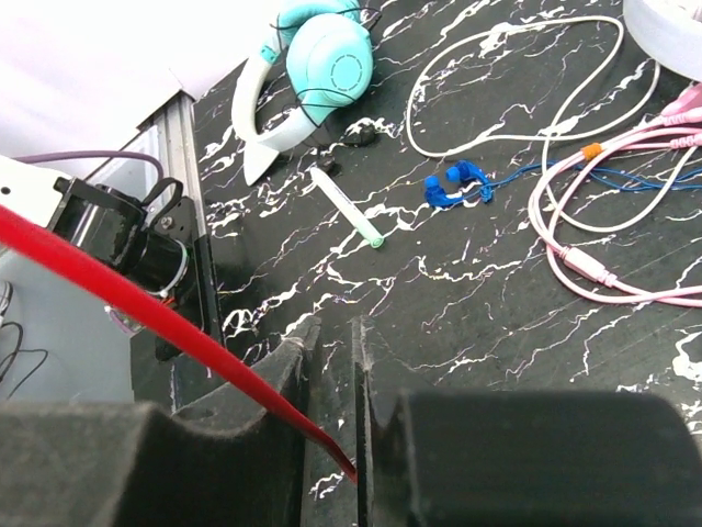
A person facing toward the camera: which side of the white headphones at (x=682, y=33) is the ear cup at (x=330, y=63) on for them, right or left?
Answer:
Right.
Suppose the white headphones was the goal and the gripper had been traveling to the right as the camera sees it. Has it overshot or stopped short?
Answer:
Stopped short.
